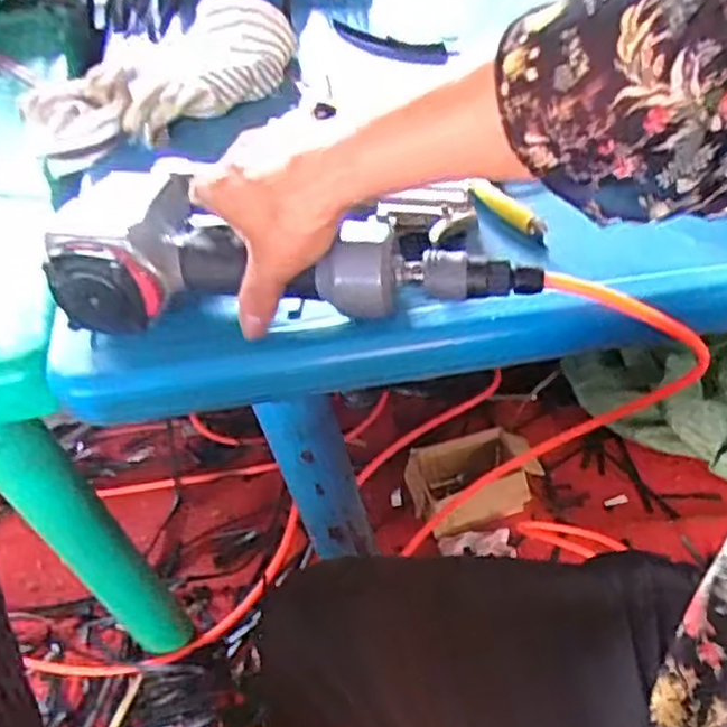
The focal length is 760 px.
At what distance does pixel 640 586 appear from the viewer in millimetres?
400

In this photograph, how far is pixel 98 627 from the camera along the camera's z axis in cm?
95.8

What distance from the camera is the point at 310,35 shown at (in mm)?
830

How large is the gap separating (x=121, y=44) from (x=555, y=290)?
1.833 ft

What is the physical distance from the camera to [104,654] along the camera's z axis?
3.001 ft

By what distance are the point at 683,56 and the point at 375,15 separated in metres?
0.62

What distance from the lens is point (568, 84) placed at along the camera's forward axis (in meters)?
0.36

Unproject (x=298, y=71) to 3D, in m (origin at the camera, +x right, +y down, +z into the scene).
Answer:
(-0.046, -0.246, 0.786)

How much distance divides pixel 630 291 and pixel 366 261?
6.68 inches

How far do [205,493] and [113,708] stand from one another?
12.99 inches

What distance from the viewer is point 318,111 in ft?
2.36

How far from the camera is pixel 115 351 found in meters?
0.51

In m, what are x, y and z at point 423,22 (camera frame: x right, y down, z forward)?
(0.080, -0.348, 0.930)

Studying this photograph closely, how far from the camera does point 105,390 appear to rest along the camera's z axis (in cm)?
50.1

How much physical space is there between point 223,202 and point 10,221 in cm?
32.8

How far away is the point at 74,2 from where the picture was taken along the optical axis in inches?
37.13

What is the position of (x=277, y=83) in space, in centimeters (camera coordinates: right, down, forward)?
(-6.4, -23.0, 77.1)

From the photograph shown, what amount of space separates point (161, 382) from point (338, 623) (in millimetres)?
187
